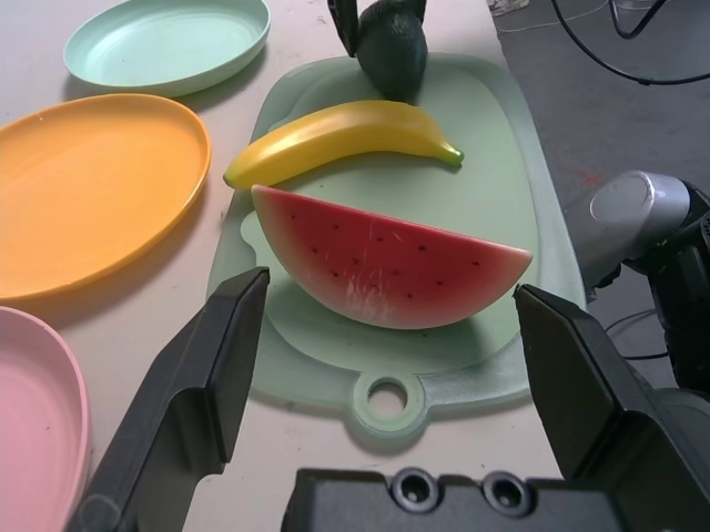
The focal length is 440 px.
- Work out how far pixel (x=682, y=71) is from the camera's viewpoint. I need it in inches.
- Its depth is about 60.4 in.
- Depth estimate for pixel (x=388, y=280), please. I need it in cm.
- It's roughly 19.7 cm from the lens.
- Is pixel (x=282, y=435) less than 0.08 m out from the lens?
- No
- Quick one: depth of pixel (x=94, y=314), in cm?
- Estimated at 24.3 cm.
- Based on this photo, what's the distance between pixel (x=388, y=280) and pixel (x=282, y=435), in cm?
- roughly 8.5 cm
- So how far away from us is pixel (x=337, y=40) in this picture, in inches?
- It's 15.9 in away.
